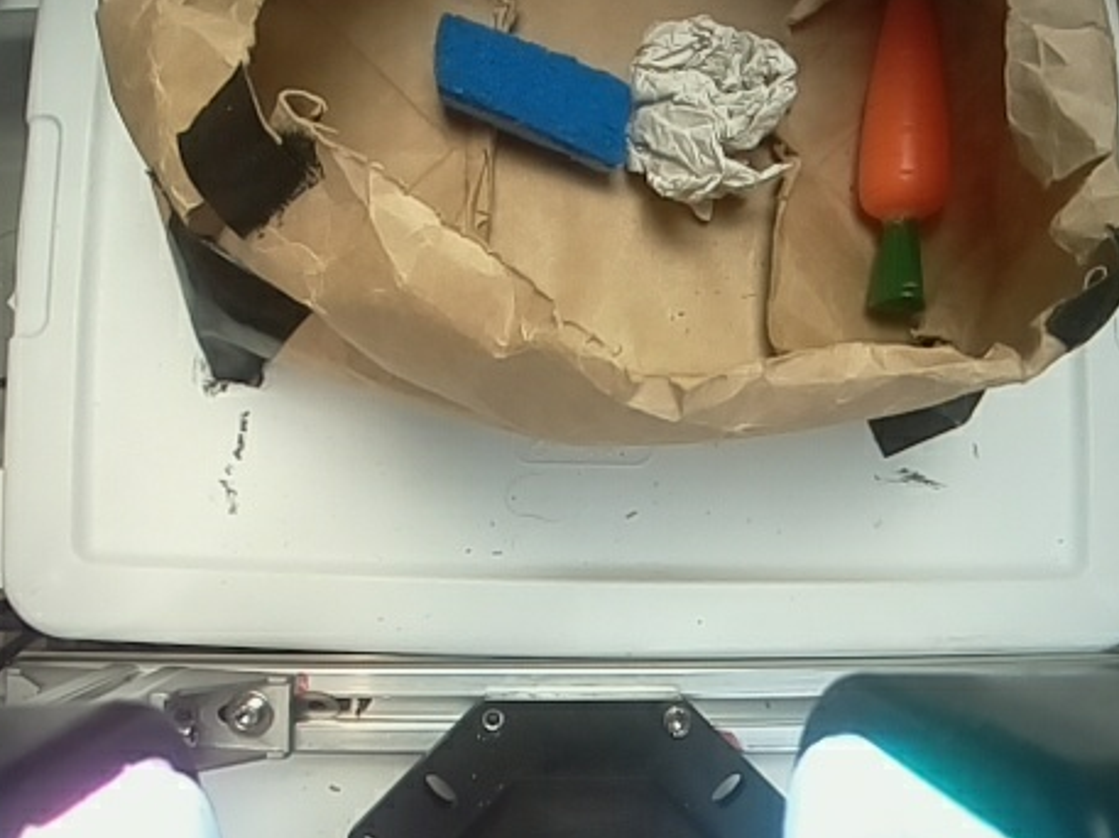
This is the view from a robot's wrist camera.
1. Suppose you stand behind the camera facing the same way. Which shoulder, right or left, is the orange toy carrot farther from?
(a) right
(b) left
b
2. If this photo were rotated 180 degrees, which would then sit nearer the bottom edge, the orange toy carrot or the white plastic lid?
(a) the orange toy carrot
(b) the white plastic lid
a
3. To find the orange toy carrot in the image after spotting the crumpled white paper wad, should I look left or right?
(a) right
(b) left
a
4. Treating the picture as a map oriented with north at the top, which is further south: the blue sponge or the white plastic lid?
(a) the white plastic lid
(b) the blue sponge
a
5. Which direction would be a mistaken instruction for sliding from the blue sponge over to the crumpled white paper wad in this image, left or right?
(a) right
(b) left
b
